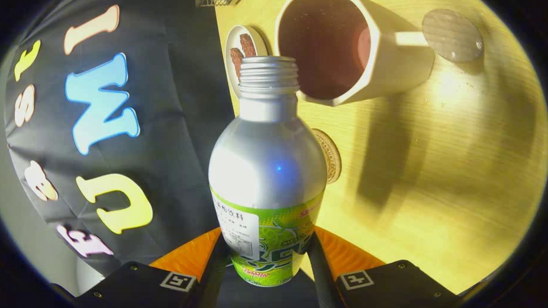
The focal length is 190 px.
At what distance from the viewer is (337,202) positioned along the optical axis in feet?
0.983

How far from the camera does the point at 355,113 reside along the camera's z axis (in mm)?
212

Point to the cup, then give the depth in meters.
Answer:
(351, 45), 0.132 meters

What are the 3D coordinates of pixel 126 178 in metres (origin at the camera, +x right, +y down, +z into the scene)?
(-0.520, 0.100, 0.536)

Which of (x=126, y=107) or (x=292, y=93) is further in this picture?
(x=126, y=107)

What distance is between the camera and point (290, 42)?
4.39 inches

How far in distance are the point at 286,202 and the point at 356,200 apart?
0.219m

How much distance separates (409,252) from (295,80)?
11.12 inches

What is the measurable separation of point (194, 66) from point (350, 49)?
1.900 ft

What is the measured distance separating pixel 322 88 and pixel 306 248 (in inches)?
4.95

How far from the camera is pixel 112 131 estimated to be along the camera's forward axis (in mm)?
488

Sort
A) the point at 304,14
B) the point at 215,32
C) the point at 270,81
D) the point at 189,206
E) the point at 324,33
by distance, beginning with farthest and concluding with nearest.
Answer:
1. the point at 189,206
2. the point at 215,32
3. the point at 324,33
4. the point at 304,14
5. the point at 270,81

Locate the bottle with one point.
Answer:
(267, 169)

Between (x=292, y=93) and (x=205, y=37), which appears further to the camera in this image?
(x=205, y=37)

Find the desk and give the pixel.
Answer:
[452, 181]

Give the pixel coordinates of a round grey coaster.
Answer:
(452,35)

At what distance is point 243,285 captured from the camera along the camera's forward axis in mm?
694

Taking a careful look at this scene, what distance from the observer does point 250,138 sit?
81 millimetres

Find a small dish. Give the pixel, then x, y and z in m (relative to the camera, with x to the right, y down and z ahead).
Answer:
(231, 49), at (-0.096, -0.277, 0.382)

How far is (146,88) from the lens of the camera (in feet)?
1.650

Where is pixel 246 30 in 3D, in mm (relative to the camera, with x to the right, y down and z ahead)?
(-48, -255, 279)

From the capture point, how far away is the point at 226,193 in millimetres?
84
